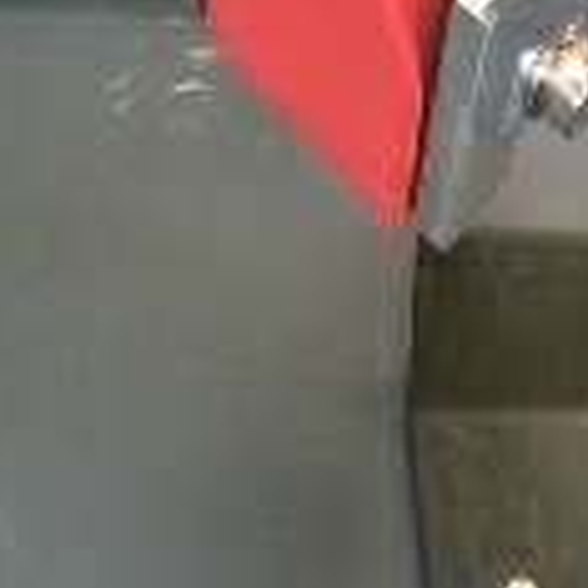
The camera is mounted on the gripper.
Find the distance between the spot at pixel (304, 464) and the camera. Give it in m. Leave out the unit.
0.233
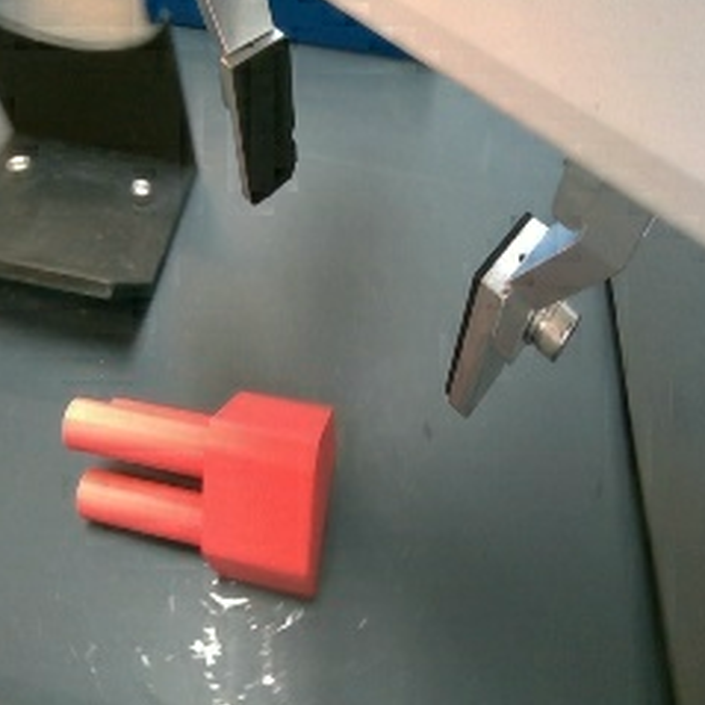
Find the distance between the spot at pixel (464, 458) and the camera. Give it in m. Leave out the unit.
0.220
